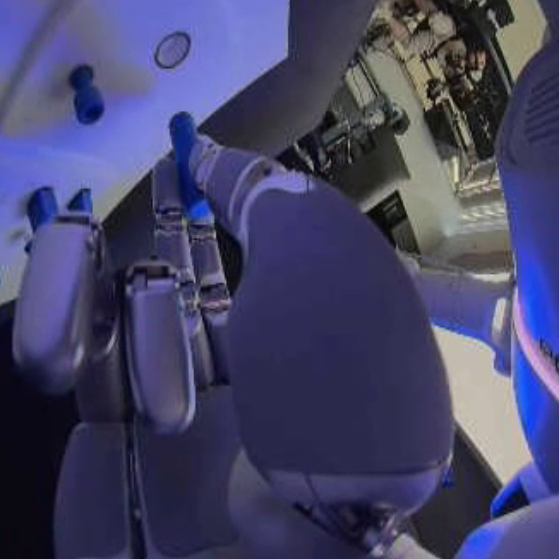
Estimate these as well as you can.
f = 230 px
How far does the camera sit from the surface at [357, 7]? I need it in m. 0.158 m from the camera.
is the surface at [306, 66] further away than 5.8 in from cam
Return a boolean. true
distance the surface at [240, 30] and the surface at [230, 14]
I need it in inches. Roughly 0.7 in.
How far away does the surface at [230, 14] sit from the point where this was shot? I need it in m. It's about 0.095 m away.
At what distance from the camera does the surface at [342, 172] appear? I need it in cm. Roughly 137.0 cm.
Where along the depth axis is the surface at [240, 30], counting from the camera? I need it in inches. Around 4.4 in.
